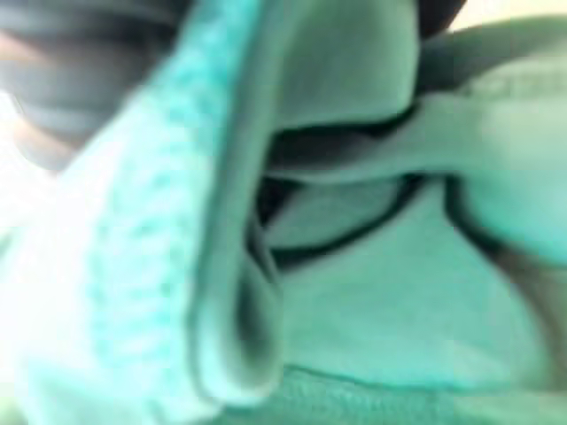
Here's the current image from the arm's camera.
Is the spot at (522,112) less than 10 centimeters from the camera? yep
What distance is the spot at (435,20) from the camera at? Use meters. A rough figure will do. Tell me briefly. Seen from the camera, the spot at (435,20) lies at a depth of 0.08 meters.
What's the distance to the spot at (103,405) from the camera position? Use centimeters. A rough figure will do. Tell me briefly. The estimated depth of the spot at (103,405) from the camera is 7 centimeters.
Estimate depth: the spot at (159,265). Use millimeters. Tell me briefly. From where the picture was taken, the spot at (159,265) is about 48 millimeters away.
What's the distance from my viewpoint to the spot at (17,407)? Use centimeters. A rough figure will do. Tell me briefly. From the lens, the spot at (17,407) is about 11 centimeters away.
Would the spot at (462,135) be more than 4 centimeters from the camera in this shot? yep
